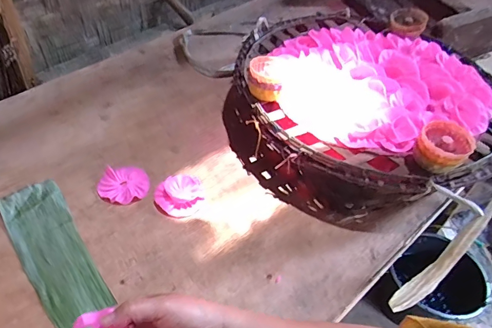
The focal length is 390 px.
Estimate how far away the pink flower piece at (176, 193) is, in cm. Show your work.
Edges: (154, 197), (204, 197)
Real size ≈ 7.5 cm
Size in the image = 204 − 154 = 50 px
Distance from the camera = focal length × real size ÷ size in the image = 390 × 7.5 ÷ 50 = 58.5 cm
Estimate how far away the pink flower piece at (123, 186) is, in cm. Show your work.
Edges: (96, 186), (150, 186)
Real size ≈ 8.1 cm
Size in the image = 150 − 96 = 54 px
Distance from the camera = focal length × real size ÷ size in the image = 390 × 8.1 ÷ 54 = 58.5 cm
